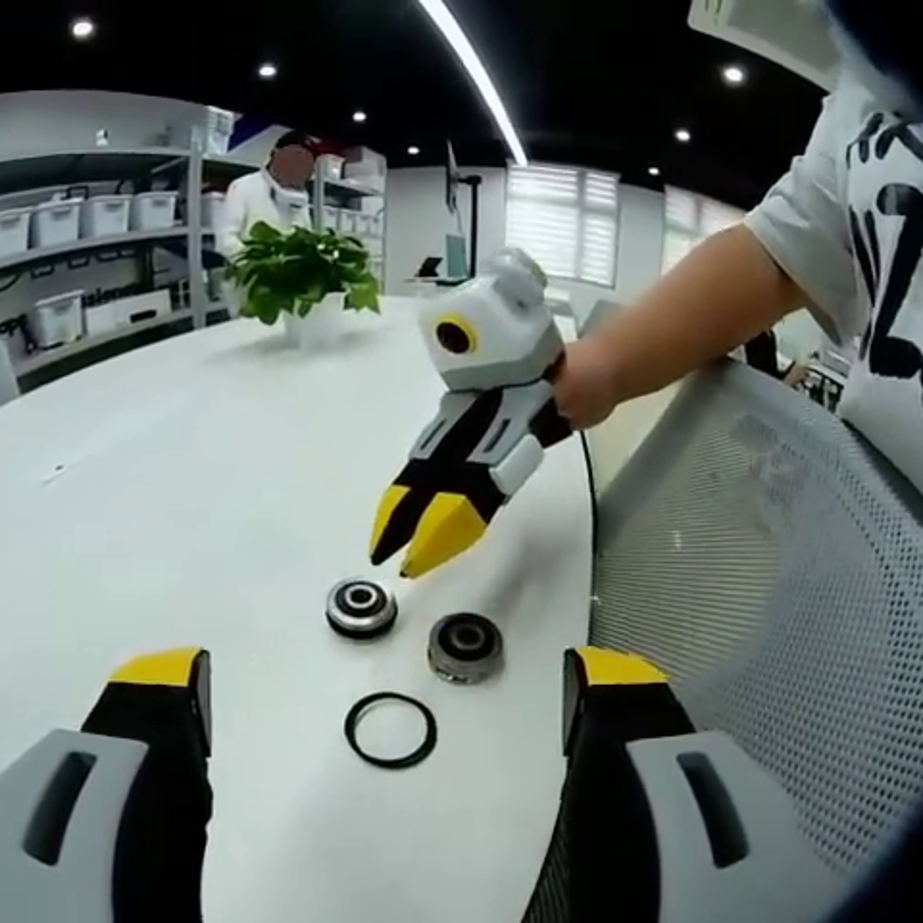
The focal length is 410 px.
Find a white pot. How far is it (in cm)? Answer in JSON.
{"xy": [312, 331], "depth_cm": 88.1}
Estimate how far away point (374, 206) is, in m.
3.920
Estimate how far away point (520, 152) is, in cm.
377.0
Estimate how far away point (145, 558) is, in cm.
27.5
